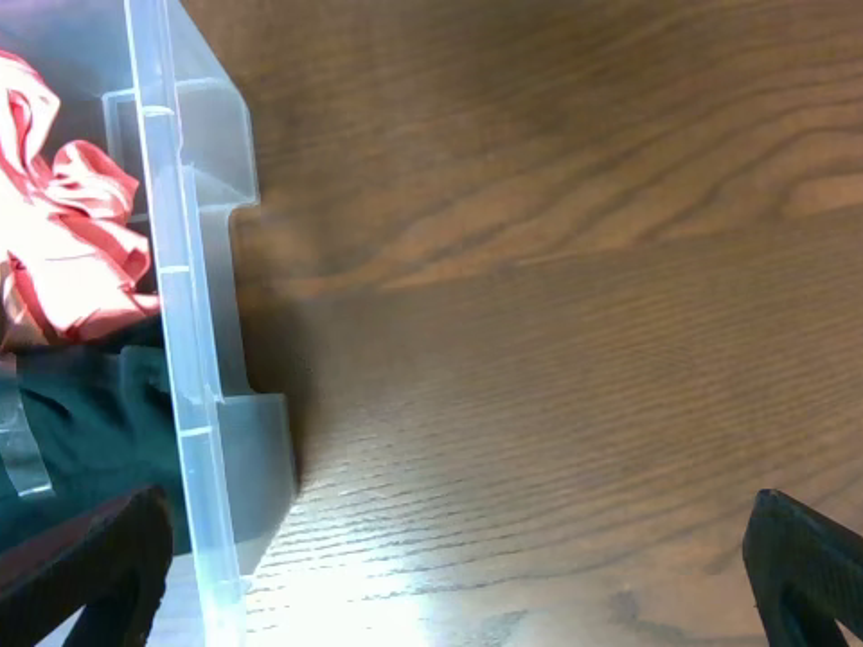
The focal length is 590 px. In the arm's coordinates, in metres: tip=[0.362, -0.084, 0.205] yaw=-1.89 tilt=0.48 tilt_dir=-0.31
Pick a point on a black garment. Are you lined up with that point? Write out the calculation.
Black garment: at (96, 387)
Going straight down, the gripper lands at: (461, 409)
Offset right in the picture ~ -0.147 m
Offset up in the picture ~ 0.016 m
Picture right, in the arm's axes = (cos(yaw), sin(yaw)) = (cos(-1.89), sin(-1.89)) = (-0.314, -0.949)
Picture up, in the arm's axes = (-sin(yaw), cos(yaw)) = (0.949, -0.314)
Move = offset right * picture right + offset up * picture up = -0.147 * (-0.314, -0.949) + 0.016 * (0.949, -0.314) = (0.061, 0.134) m
New position = tip + move = (0.362, -0.084) + (0.061, 0.134) = (0.423, 0.050) m
Distance to move = sqrt(0.061**2 + 0.134**2) = 0.147 m
Lined up (within 0.02 m)? 0.147 >= 0.02, so no
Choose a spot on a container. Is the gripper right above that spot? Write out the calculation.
Container: at (151, 47)
Going straight down, the gripper lands at: (461, 409)
Offset right in the picture ~ -0.099 m
Offset up in the picture ~ 0.128 m
Picture right, in the arm's axes = (cos(yaw), sin(yaw)) = (cos(-1.89), sin(-1.89)) = (-0.314, -0.949)
Picture up, in the arm's axes = (-sin(yaw), cos(yaw)) = (0.949, -0.314)
Move = offset right * picture right + offset up * picture up = -0.099 * (-0.314, -0.949) + 0.128 * (0.949, -0.314) = (0.153, 0.054) m
New position = tip + move = (0.362, -0.084) + (0.153, 0.054) = (0.515, -0.030) m
Distance to move = sqrt(0.153**2 + 0.054**2) = 0.162 m
Lined up (within 0.02 m)? 0.162 >= 0.02, so no
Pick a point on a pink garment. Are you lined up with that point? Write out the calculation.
Pink garment: at (17, 254)
Going straight down, the gripper lands at: (461, 409)
Offset right in the picture ~ -0.196 m
Offset up in the picture ~ 0.073 m
Picture right, in the arm's axes = (cos(yaw), sin(yaw)) = (cos(-1.89), sin(-1.89)) = (-0.314, -0.949)
Picture up, in the arm's axes = (-sin(yaw), cos(yaw)) = (0.949, -0.314)
Move = offset right * picture right + offset up * picture up = -0.196 * (-0.314, -0.949) + 0.073 * (0.949, -0.314) = (0.131, 0.163) m
New position = tip + move = (0.362, -0.084) + (0.131, 0.163) = (0.493, 0.079) m
Distance to move = sqrt(0.131**2 + 0.163**2) = 0.209 m
Lined up (within 0.02 m)? 0.209 >= 0.02, so no
